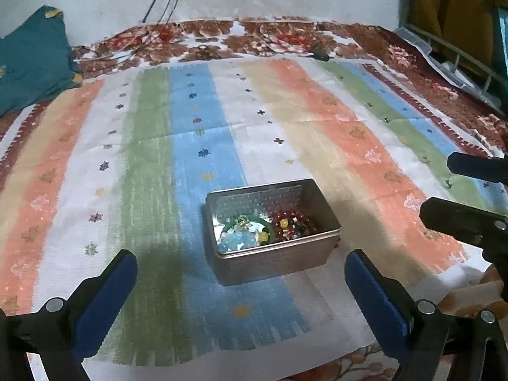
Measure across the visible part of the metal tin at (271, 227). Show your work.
True span ≈ 11.3 cm
Edge pixels: (265, 185), (278, 275)
Span in pixels = sqrt((278 - 265)^2 + (275 - 185)^2) = 91 px
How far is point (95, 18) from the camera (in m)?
0.81
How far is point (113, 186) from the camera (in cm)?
39.1
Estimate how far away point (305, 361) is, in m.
0.19
